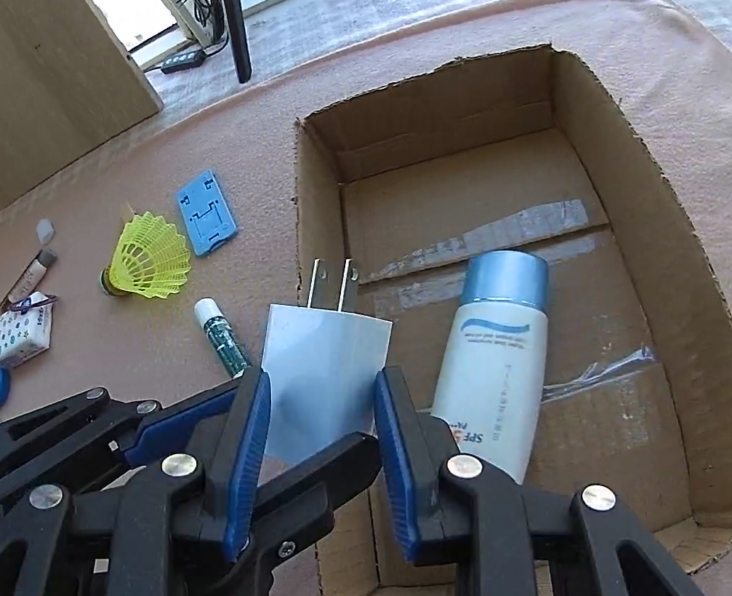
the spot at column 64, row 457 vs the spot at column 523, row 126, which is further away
spot at column 523, row 126
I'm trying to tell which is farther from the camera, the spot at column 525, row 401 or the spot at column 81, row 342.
spot at column 81, row 342
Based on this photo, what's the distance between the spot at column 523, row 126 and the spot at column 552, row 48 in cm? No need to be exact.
6
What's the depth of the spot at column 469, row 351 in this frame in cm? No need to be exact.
19
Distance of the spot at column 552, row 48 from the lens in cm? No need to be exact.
21
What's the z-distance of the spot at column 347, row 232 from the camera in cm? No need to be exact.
27
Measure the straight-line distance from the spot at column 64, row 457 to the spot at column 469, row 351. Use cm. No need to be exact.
16
